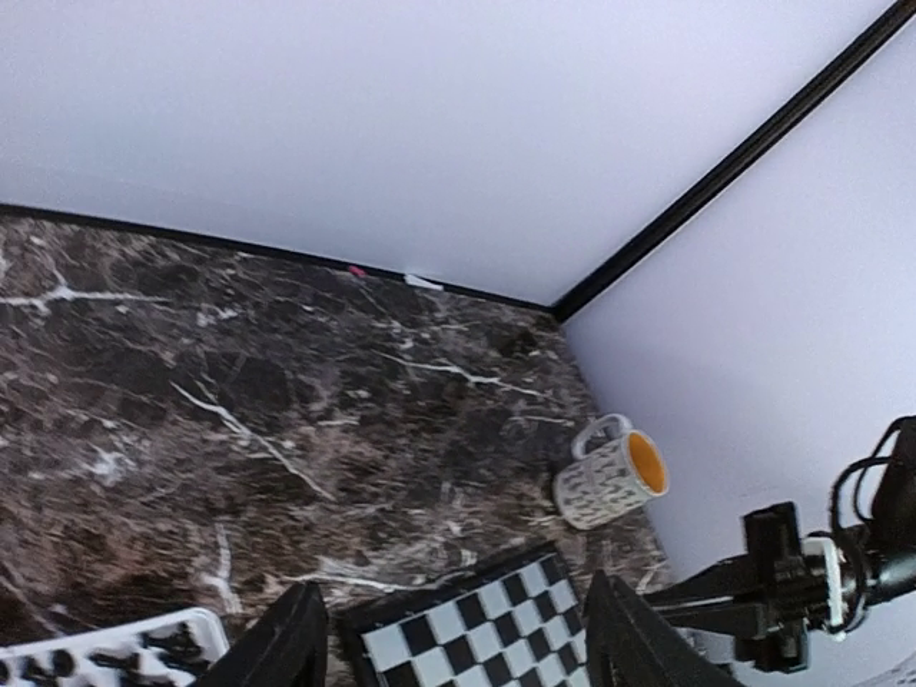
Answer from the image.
(1) Operator question: how far should I jog the arm left/right and up/down to center on the white tray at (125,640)? (in centimetres) Number only. Count right and up as positive.
Solution: [-20.8, -17.8]
